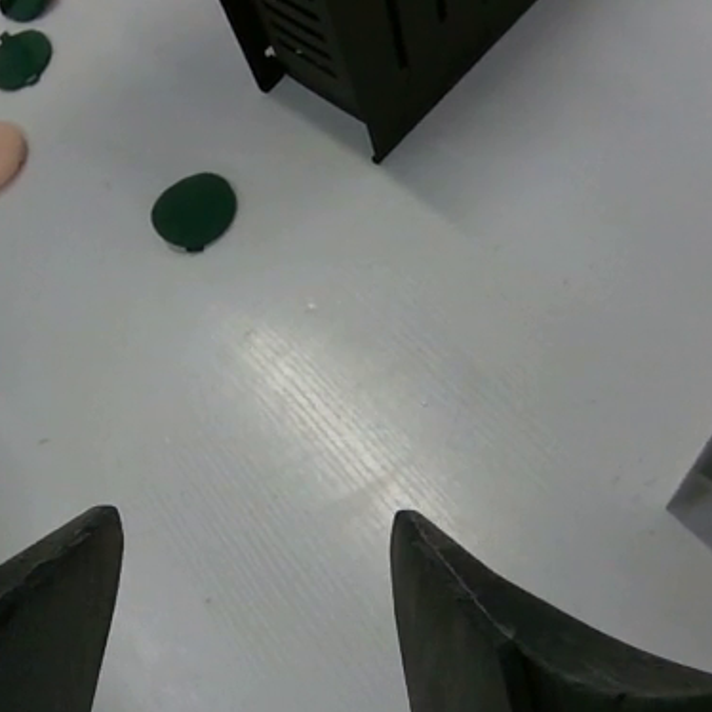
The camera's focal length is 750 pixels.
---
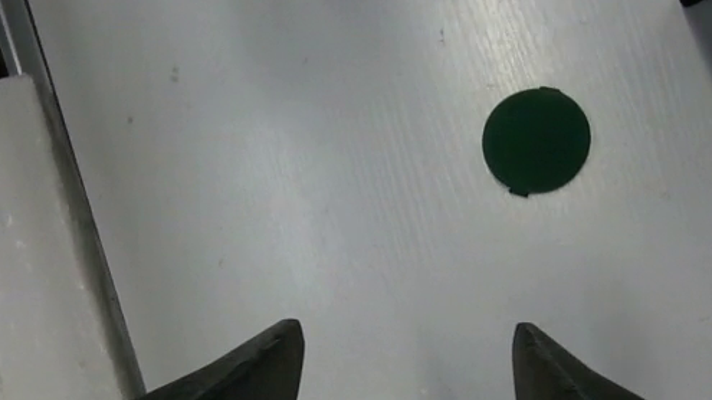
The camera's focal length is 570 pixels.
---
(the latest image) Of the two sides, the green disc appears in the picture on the right.
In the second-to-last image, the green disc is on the left.
